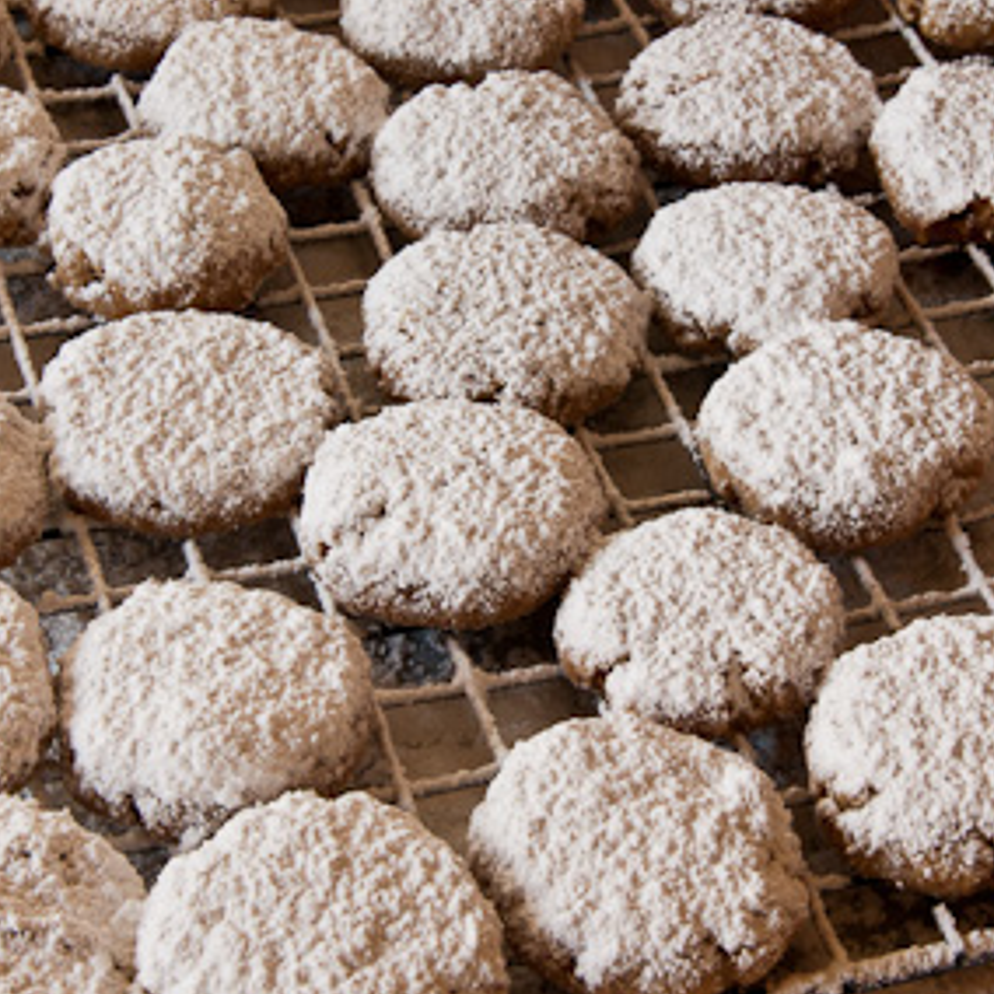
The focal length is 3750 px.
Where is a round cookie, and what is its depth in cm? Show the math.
Position in the image: (320, 960)
Opposite edges: (138, 960), (502, 964)
Span in pixels = sqrt((502 - 138)**2 + (964 - 960)**2) = 364 px
Physical span ~ 4.4 cm
Depth = focal length * physical span / span in pixels = 3750 * 4.4 / 364 = 45.3 cm
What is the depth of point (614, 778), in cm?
47.6
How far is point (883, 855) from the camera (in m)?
0.48
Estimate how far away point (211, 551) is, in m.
0.53
